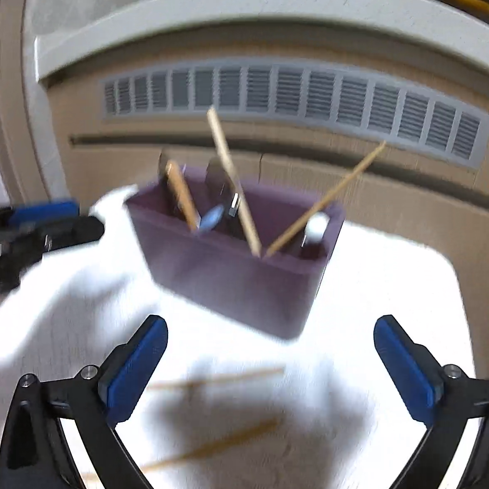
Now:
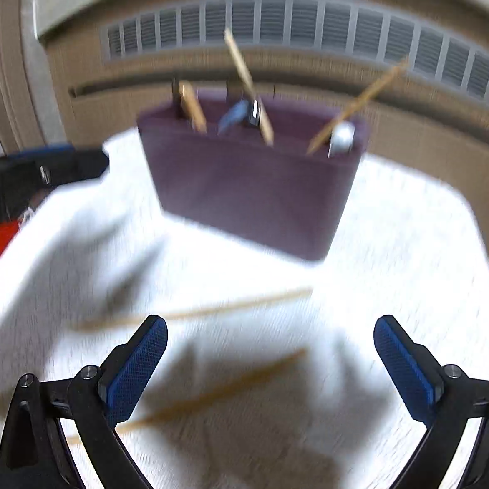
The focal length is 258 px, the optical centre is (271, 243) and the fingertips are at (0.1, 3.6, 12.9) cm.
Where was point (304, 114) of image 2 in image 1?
[282, 202]
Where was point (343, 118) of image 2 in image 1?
[318, 209]
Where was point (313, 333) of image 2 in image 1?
[289, 398]
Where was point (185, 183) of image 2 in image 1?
[172, 260]
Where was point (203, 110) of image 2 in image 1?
[189, 187]
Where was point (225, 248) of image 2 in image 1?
[208, 323]
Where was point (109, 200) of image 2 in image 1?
[104, 261]
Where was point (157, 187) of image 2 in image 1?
[147, 258]
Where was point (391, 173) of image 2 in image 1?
[373, 241]
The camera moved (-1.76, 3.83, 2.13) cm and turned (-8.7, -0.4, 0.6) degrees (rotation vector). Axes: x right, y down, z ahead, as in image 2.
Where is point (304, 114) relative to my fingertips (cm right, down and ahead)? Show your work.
Same point in image 1: (282, 202)
Lens distortion: too large to triangulate
Estimated depth ≈ 20.1 cm
Right of the camera ≈ 2.9 cm
Down from the camera ≈ -11.1 cm
From the fingertips = (right, down, depth) - fingertips = (2.9, -11.1, 20.1) - (0.1, 3.6, 12.9) = (2.8, -14.7, 7.2) cm
Would the fingertips close on that exact spot? no
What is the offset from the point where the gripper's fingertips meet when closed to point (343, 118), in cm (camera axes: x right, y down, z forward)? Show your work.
Same point in image 1: (318, 209)
Lens distortion: too large to triangulate
Estimated depth ≈ 18.7 cm
Right of the camera ≈ 5.9 cm
Down from the camera ≈ -10.2 cm
From the fingertips = (right, down, depth) - fingertips = (5.9, -10.2, 18.7) - (0.1, 3.6, 12.9) = (5.8, -13.8, 5.8) cm
Would the fingertips close on that exact spot? no
